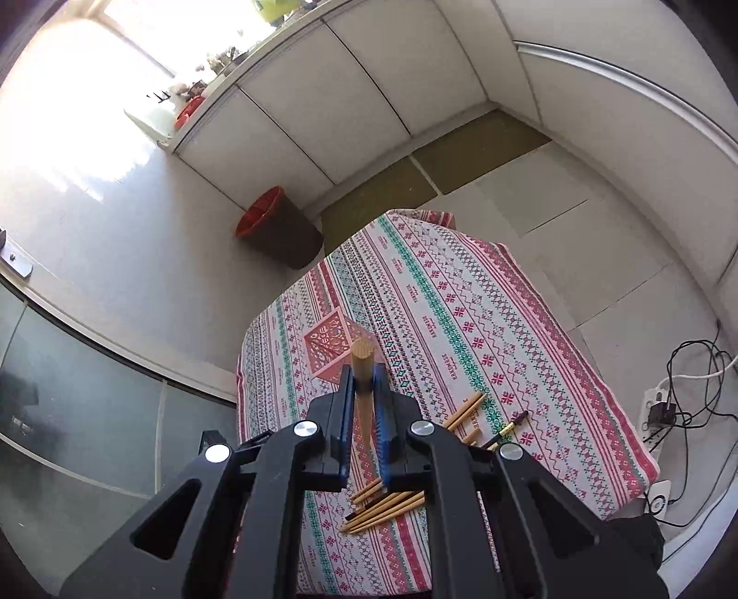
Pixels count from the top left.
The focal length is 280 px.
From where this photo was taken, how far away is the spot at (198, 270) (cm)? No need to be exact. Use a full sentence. Along the camera's viewing axis, the spot at (198, 270) is 82 centimetres out.
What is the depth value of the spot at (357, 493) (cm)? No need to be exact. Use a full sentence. The spot at (357, 493) appears at a camera distance of 34 centimetres.
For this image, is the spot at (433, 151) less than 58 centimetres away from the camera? No
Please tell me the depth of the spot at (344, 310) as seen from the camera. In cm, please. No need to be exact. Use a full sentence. The z-distance from the camera to the spot at (344, 310) is 53 centimetres.
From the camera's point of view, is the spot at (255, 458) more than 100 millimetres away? No
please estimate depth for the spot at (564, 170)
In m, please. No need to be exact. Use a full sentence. The camera sees the spot at (564, 170) at a depth of 0.66 metres.
